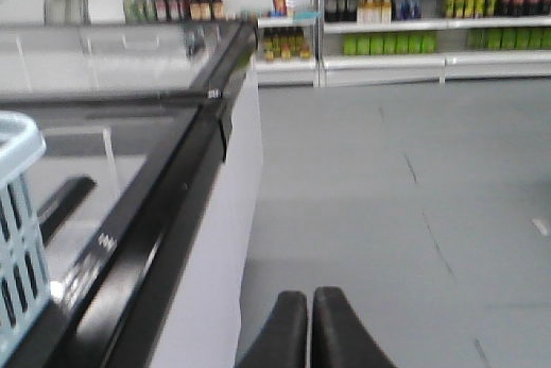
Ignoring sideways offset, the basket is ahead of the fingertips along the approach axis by 224 mm.
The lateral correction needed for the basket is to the left.
